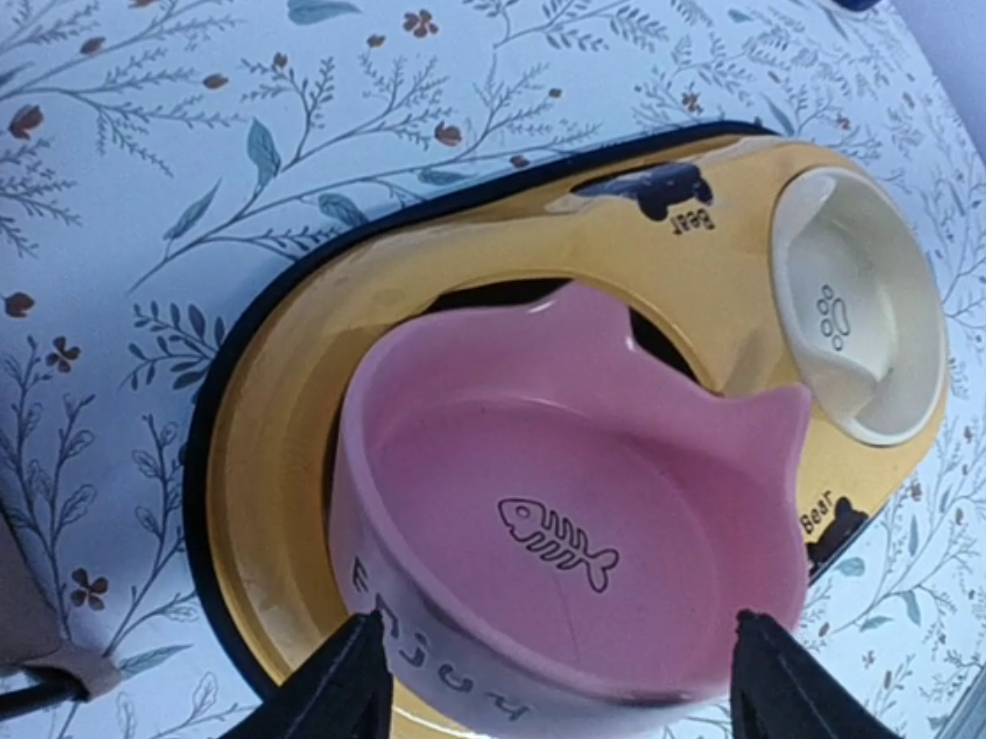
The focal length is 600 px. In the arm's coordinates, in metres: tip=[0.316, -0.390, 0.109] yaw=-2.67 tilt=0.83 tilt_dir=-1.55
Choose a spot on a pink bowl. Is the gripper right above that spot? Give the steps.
Pink bowl: pixel (558, 519)
Going straight down, the gripper lands at: (487, 612)
Offset right in the image ≈ 0.026 m
Offset up in the image ≈ 0.022 m
Image right, in the arm's axes = (cos(yaw), sin(yaw)) = (cos(-2.67), sin(-2.67)) = (-0.891, -0.454)
Image up, in the arm's axes = (-sin(yaw), cos(yaw)) = (0.454, -0.891)
Move = offset right * image right + offset up * image up = 0.026 * (-0.891, -0.454) + 0.022 * (0.454, -0.891) = (-0.013, -0.031) m
New position = tip + move = (0.316, -0.390) + (-0.013, -0.031) = (0.303, -0.421) m
Distance to move = sqrt((-0.013)^2 + (-0.031)^2) = 0.034 m
Lined up (within 0.02 m)? 0.034 >= 0.02, so no
